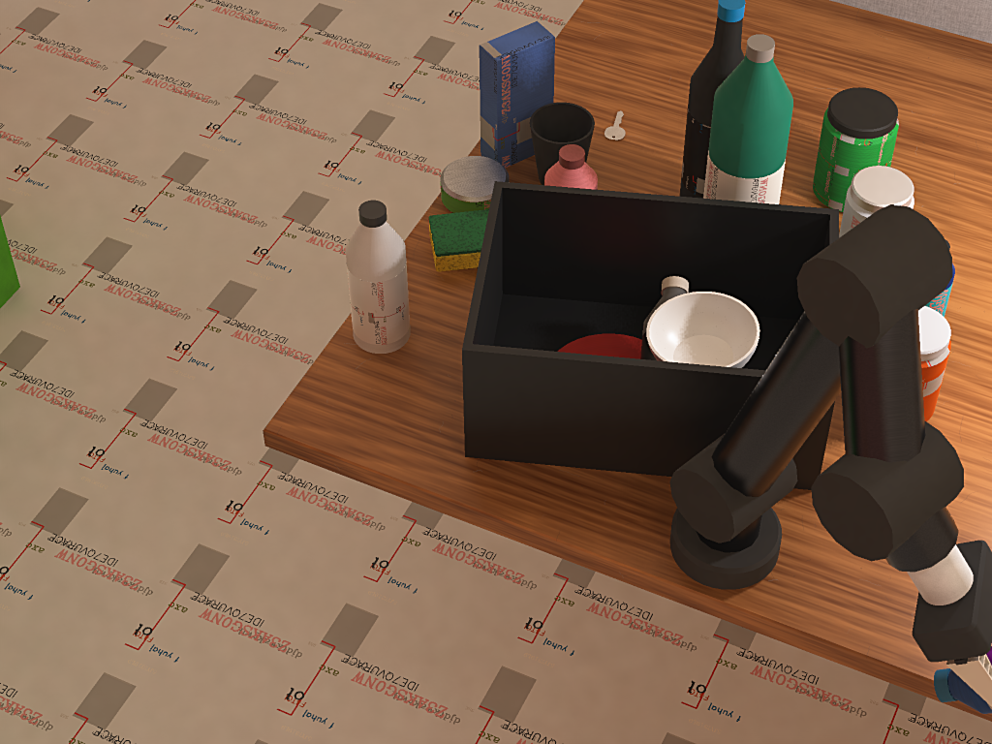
Seen from the camera, the bottle seen at (750, 129) lies at a depth of 2.0 m.
The straight-line distance between the bowl seen at (703, 330) and the bottle seen at (750, 129) is 0.2 m.
The bowl seen at (703, 330) sits 2.0 m from the camera.
Comparing the spot at pixel (42, 703) and the spot at pixel (167, 300), the more distant object is the spot at pixel (167, 300).
Relative to the camera, the key seen at (615, 130) sits at a depth of 2.3 m.
Of the box seen at (514, 90) and the spot at pixel (633, 394), the one in front from the camera's view is the spot at pixel (633, 394).
Along the optical axis, the spot at pixel (300, 167) is offset behind the spot at pixel (683, 92) by 1.0 m.
The camera sees the spot at pixel (600, 341) at a depth of 2.1 m.
